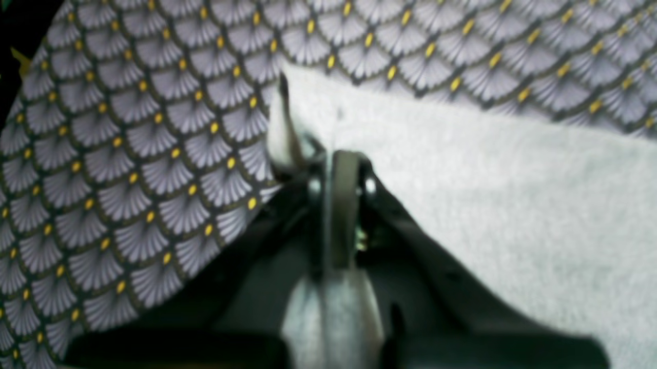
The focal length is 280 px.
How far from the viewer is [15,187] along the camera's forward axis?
183 millimetres

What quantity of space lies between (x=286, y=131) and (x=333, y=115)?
31 mm

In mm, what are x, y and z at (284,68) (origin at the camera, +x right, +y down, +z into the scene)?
(-33, -79, 184)

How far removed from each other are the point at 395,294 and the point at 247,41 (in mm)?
192

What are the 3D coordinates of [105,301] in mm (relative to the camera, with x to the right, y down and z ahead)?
(-130, 65, 157)

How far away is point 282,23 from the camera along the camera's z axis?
19.5cm

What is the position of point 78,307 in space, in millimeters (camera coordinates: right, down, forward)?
(-147, 69, 157)

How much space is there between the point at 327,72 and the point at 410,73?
0.053 meters

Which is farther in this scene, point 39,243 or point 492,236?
point 39,243

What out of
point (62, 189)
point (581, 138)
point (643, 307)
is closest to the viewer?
point (643, 307)

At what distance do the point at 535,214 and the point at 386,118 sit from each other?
3.71 inches

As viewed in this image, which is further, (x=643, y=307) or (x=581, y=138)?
(x=581, y=138)

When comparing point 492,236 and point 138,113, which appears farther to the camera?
point 138,113

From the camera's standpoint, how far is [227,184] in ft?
0.550

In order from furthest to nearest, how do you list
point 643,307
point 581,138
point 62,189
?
point 62,189 → point 581,138 → point 643,307

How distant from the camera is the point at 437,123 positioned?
6.41 inches

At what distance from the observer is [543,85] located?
0.165m

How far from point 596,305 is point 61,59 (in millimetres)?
374

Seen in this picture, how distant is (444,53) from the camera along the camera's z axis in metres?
0.176

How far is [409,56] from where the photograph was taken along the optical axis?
178 mm

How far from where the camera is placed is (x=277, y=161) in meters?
0.167

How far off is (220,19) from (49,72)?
0.446 ft

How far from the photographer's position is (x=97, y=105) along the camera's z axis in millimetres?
192
